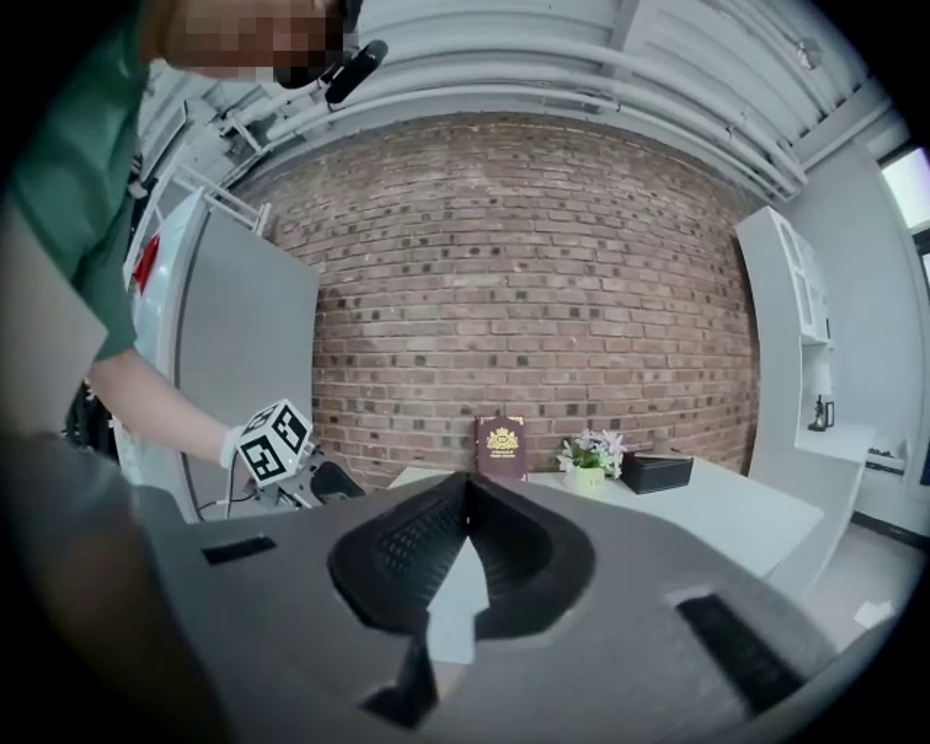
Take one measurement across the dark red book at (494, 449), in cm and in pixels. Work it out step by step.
Real span: about 15.4 cm
Endpoints: (477, 449), (525, 449)
Span in the image = 525 - 477 = 48 px
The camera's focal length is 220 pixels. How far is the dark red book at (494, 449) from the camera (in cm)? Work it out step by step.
Distance = focal length * real span / span in the image = 220 * 15.4 / 48 = 70.6 cm
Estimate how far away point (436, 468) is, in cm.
76.6
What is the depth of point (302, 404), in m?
0.694
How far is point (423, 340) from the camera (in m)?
0.786
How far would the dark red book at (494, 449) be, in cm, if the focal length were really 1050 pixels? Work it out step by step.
Distance = focal length * real span / span in the image = 1050 * 15.4 / 48 = 336.9 cm
